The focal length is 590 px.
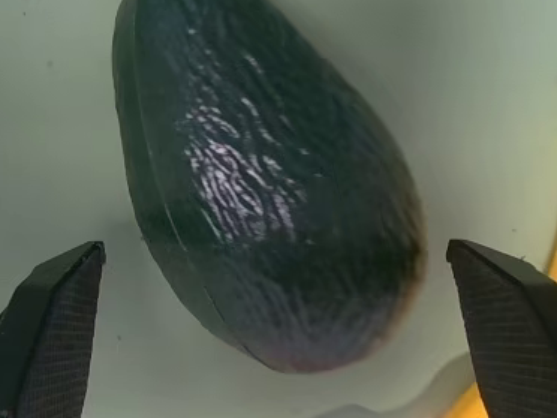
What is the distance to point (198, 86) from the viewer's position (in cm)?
10.9

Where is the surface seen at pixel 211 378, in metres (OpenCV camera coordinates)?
(-0.021, 0.053, 0.183)

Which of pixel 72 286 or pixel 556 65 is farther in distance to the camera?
pixel 556 65

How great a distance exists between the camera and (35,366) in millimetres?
84

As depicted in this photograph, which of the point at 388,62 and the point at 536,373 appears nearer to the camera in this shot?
the point at 536,373

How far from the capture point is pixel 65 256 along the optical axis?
0.114 metres

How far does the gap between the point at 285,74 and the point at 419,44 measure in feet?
0.235

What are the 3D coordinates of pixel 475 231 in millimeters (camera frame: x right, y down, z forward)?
(66, 8, 203)

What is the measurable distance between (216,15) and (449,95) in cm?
9.2

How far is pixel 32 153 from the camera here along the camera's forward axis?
0.138m

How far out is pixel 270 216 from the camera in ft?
0.358

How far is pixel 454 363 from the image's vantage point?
224 mm

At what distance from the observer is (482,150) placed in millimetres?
191

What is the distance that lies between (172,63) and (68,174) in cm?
5.0

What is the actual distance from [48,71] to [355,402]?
0.152m

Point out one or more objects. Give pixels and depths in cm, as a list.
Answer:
- dark green avocado [265,211]: 10.9 cm

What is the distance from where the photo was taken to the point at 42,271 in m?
0.105

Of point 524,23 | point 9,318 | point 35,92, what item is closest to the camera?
point 9,318
